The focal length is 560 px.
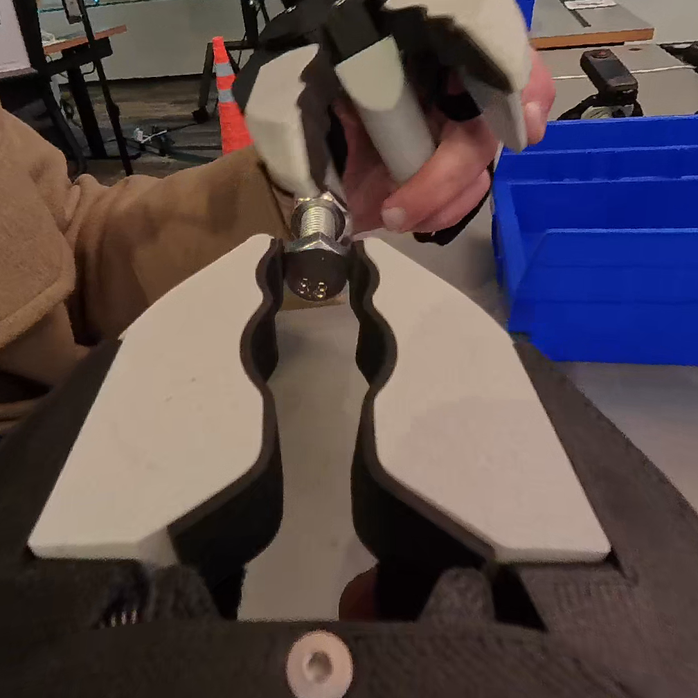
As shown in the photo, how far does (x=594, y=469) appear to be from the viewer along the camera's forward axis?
0.078 m

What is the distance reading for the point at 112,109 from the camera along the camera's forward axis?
2137 millimetres

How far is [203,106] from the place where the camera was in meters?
3.774

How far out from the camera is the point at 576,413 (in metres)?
0.085

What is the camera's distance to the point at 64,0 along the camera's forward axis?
5.781ft

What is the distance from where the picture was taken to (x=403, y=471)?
7.6cm

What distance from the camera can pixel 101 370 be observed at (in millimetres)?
87

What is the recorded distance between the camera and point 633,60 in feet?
4.616

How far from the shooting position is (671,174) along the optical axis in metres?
0.469
